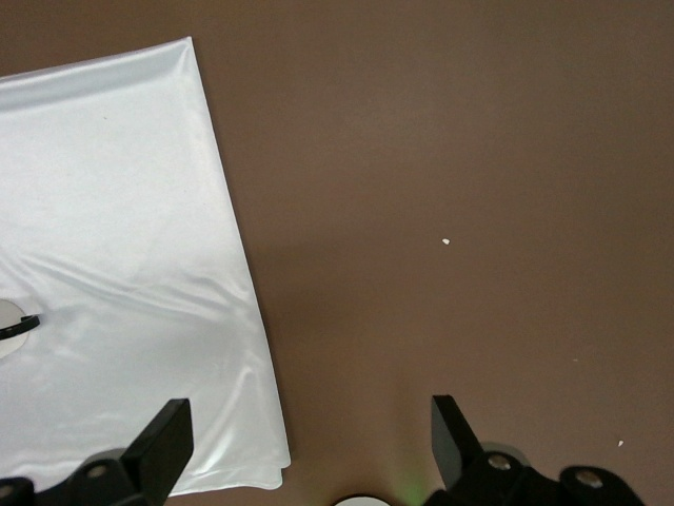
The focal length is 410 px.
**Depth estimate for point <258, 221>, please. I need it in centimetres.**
61 cm

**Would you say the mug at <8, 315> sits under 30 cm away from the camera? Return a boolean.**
false

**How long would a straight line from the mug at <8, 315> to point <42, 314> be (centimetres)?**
4 cm

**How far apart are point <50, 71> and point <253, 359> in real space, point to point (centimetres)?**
51 cm

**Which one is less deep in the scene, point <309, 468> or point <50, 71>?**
point <50, 71>

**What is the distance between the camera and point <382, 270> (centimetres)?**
63 cm

